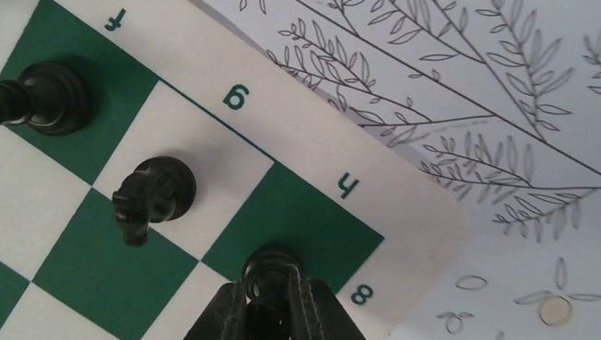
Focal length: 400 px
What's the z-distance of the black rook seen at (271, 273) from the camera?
Close to 4.0 in.

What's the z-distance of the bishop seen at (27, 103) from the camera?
Close to 3.2 in.

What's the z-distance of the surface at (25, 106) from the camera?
Close to 3.2 in.

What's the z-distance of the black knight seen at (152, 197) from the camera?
Close to 3.4 in.

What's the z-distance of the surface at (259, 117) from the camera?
Close to 4.1 in.

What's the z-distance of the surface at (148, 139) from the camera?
Close to 4.1 in.

